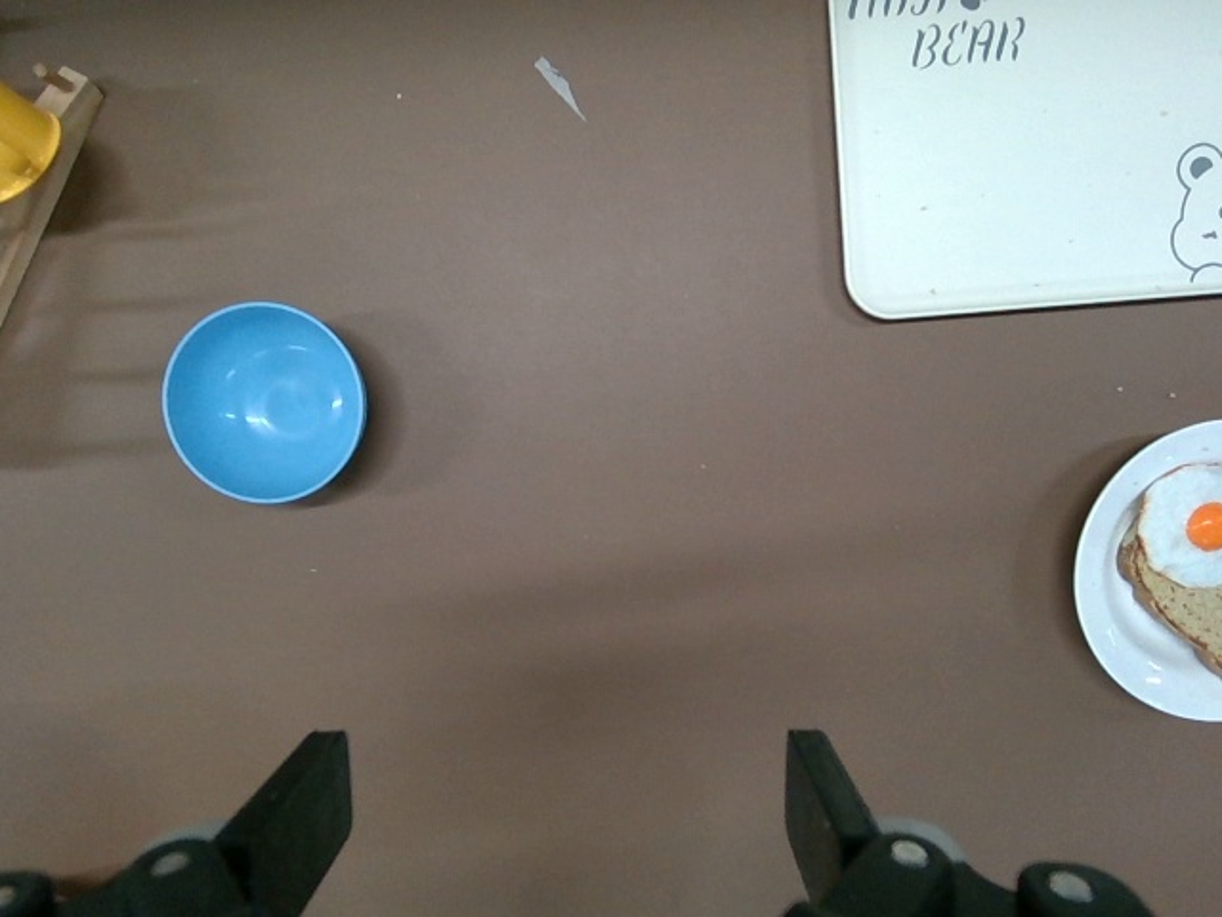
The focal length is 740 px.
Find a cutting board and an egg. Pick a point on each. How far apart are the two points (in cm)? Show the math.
Cutting board: at (1028, 144), depth ≈ 53.5 cm
Egg: at (1180, 505), depth ≈ 52.6 cm
Gap across the image ≈ 28.3 cm
Depth gap = 53.5 − 52.6 = 0.9 cm
Total distance = √(gap across the image² + depth gap²) = √(28.3² + 0.9²) = 28.3 cm
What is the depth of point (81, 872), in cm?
56.9
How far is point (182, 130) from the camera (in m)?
0.529
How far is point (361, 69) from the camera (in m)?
0.527
